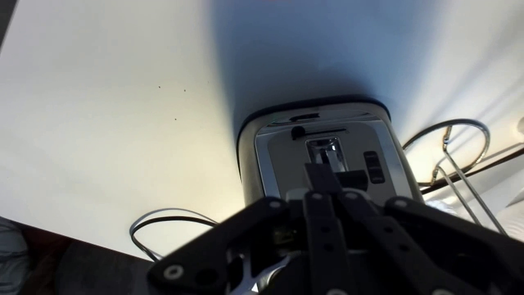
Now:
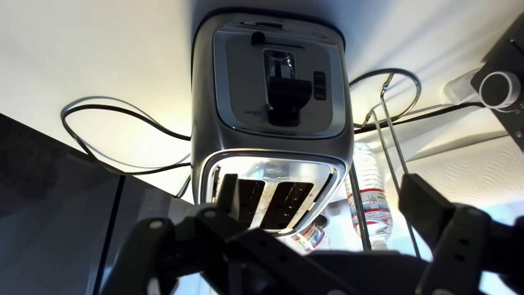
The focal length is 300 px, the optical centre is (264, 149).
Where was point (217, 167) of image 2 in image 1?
hidden
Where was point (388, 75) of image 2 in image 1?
[445, 128]
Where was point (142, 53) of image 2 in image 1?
[193, 164]
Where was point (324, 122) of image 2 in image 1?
hidden
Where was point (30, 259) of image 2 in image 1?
out of view
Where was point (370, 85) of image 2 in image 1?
[428, 142]
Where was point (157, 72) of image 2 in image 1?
[209, 178]
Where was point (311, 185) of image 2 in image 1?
hidden
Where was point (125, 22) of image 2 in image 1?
[174, 143]
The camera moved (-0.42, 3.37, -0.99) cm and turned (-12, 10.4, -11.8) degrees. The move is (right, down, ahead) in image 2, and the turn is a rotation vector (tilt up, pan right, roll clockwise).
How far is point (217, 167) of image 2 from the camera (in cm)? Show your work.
Same point in image 1: hidden, so can't triangulate
Depth by eye: about 24.8 cm
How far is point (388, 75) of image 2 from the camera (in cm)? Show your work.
Same point in image 1: (445, 128)
Lens distortion: small
Corrected for the turn = (445, 128) rotated by (12, -10.4, 11.8) degrees = (387, 98)
Disparity in y = 98 - 75 = 23 px
Pixels from centre = 98 - 149 = -51 px
Depth = (focal length * move down - pixels from centre * move ahead) / disparity = (300 * 3.37 - (-51) * (-0.99)) / 23 = (1011 - 50.49) / 23 = 960.51 / 23 = 41.8 cm
